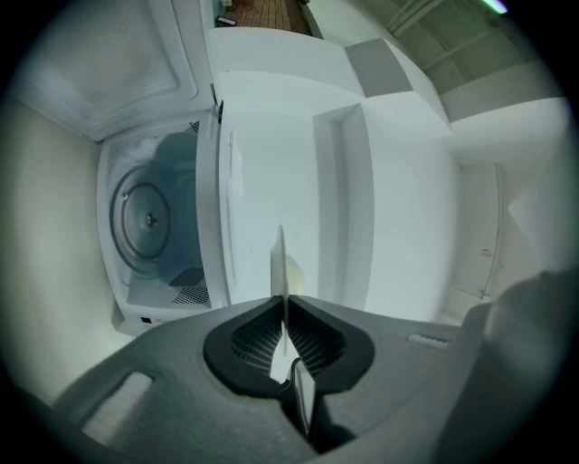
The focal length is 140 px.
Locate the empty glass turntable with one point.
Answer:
(146, 217)

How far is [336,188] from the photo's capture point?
587mm

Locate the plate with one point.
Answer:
(279, 264)

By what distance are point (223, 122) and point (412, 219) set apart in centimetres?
80.3

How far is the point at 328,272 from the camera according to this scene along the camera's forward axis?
2.026 ft

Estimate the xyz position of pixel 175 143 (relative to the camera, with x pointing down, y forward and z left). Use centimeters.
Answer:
(-18.5, 21.6, 24.0)

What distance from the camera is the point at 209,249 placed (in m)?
0.168

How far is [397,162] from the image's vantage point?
0.476 metres

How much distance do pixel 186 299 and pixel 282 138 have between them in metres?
0.610

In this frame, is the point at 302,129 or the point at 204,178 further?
the point at 302,129

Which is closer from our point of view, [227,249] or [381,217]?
[227,249]

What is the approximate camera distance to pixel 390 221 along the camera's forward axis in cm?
48.6

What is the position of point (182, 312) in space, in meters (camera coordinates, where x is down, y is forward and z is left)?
(0.130, 0.163, 0.165)

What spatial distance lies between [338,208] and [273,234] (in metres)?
0.317

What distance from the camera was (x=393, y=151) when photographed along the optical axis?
1.524ft

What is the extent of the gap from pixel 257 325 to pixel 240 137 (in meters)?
0.597

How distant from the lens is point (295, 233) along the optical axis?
21.90 inches

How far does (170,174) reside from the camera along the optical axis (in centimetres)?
32.1
